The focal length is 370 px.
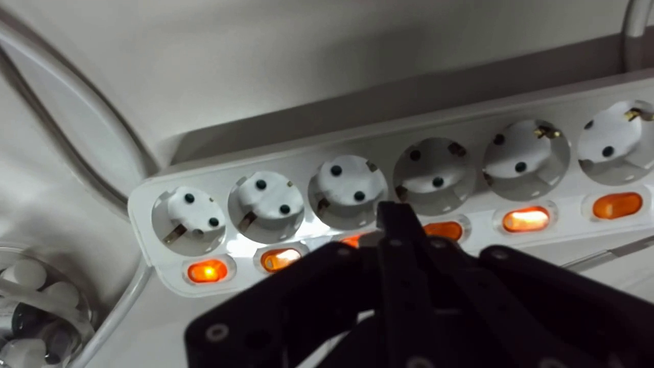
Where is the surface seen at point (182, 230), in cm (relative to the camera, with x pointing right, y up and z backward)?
(-8.2, -2.5, -20.8)

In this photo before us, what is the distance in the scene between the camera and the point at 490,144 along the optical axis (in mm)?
189

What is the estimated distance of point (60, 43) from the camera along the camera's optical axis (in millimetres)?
194

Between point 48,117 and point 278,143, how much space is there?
0.129m

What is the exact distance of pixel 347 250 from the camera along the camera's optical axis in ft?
0.393

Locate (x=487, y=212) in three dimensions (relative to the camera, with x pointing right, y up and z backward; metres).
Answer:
(0.078, -0.013, -0.186)

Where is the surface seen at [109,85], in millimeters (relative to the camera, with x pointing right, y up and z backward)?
(-119, 55, -203)

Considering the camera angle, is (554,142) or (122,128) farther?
(122,128)

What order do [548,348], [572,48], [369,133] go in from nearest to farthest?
[548,348], [369,133], [572,48]

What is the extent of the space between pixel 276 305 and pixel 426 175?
0.124 meters

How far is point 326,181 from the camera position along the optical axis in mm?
196

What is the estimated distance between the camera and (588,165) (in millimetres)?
183

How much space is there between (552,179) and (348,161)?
0.324 feet

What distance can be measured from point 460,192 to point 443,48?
7.6 centimetres

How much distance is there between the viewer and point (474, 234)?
191mm

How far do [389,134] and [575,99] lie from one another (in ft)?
0.270

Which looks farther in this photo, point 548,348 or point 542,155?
point 542,155

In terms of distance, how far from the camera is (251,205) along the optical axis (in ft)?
0.666

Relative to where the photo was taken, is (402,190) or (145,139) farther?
(145,139)

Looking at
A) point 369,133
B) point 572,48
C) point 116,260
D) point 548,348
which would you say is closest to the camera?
point 548,348

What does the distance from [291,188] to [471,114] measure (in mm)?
95

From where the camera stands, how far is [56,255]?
0.249 meters

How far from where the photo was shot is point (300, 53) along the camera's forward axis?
0.196 metres
